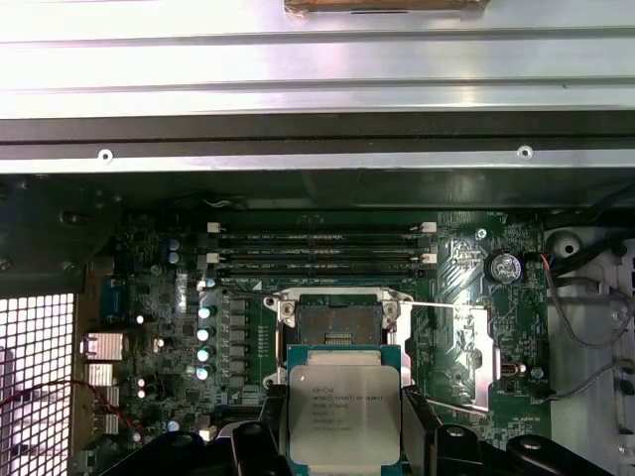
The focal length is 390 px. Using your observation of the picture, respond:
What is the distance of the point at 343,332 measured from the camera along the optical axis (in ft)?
0.87

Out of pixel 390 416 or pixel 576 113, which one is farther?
pixel 390 416

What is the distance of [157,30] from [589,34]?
0.33 meters

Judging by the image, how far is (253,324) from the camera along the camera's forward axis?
27.1 cm

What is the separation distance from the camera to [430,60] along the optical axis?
0.979 feet

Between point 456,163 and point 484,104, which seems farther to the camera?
point 484,104

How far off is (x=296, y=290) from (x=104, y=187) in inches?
5.20

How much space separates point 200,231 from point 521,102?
0.840 feet

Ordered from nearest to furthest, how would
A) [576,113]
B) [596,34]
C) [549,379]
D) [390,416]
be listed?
[576,113]
[390,416]
[549,379]
[596,34]

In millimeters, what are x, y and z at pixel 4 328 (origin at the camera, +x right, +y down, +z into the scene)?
(-153, 42, 190)

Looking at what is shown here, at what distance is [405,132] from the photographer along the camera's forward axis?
0.12 meters

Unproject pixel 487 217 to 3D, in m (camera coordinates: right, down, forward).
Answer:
(0.118, -0.018, 0.272)

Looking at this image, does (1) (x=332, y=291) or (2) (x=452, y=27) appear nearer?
(1) (x=332, y=291)

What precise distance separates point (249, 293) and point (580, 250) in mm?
236

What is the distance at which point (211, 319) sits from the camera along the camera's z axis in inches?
10.73

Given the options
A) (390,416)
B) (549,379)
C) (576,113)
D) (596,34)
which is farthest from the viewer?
(596,34)

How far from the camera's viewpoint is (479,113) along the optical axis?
125 millimetres

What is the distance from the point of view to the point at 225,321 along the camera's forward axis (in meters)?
0.27

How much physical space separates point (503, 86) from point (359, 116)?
225 mm

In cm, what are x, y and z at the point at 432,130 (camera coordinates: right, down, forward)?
(3.6, -3.6, 12.5)

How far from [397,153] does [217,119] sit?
59 mm

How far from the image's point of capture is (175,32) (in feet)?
1.00

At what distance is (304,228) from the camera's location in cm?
27.3
